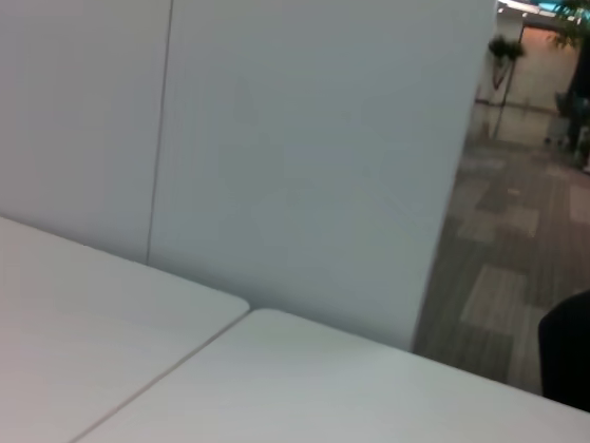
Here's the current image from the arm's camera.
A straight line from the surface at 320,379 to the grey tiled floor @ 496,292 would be 2.393 metres long.
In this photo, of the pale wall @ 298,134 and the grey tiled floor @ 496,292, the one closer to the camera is the pale wall.
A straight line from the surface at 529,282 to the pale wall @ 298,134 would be 2.603 metres long.
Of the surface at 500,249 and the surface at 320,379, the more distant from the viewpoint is the surface at 500,249.
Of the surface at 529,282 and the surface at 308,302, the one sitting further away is the surface at 529,282.
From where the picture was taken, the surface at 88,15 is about 0.884 metres away.
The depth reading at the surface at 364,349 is 0.778 metres.
